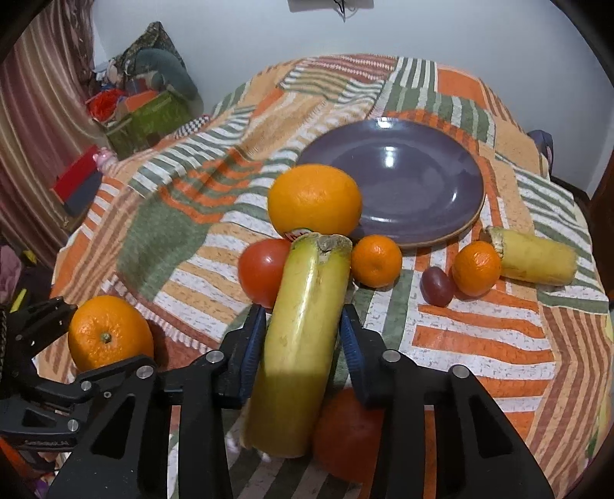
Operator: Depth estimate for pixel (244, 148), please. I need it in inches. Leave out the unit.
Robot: 11.2
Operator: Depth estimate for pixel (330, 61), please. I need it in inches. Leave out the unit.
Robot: 15.8
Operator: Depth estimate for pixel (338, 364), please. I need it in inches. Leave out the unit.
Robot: 4.4
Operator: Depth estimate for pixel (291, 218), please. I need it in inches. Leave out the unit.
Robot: 5.5
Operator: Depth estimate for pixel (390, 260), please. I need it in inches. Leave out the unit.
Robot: 5.4
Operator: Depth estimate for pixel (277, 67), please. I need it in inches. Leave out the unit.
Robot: 16.3
